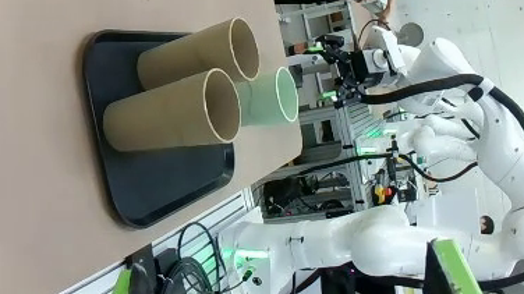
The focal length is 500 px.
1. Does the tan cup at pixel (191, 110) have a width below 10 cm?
yes
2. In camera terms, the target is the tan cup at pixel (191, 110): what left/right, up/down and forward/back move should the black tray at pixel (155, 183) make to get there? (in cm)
right: 7.1 cm / up: 10.1 cm / back: 14.4 cm
